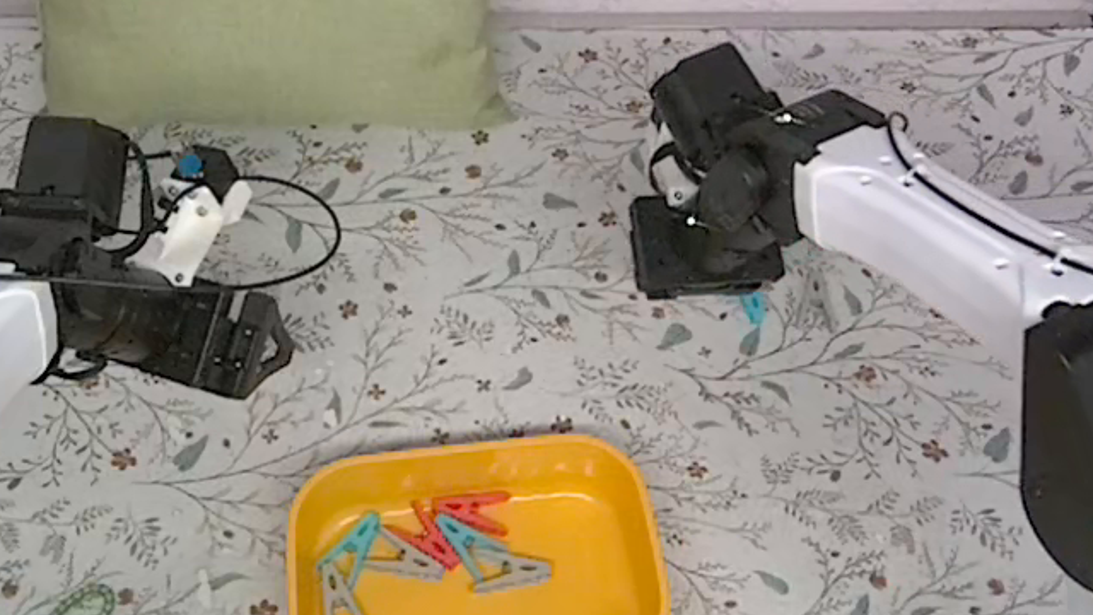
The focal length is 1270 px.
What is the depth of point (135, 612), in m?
0.880
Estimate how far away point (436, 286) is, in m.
1.055
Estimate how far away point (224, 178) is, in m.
0.835
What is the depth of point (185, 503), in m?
0.933
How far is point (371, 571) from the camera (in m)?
0.890
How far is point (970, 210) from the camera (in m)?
0.611
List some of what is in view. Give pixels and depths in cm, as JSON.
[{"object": "teal clothespin", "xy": [461, 538], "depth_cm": 90.1}, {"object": "yellow plastic storage box", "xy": [502, 562], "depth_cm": 89.2}, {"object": "grey clothespin", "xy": [335, 591], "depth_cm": 87.4}]
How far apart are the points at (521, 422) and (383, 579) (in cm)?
16.0
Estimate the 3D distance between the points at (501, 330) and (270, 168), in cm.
26.2
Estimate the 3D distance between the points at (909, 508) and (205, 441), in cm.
52.3
